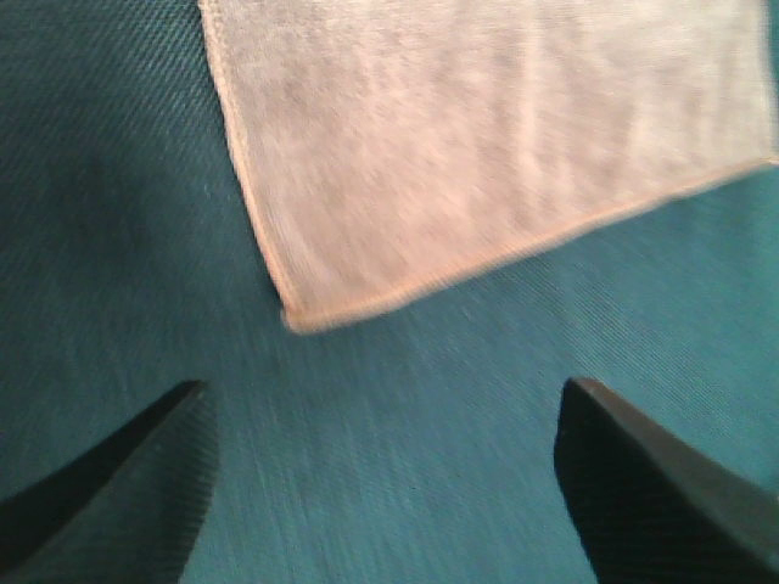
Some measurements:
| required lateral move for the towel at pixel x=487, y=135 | right |
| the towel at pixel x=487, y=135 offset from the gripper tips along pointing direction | 0.140 meters |
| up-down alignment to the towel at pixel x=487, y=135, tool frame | up by 0.036 meters |
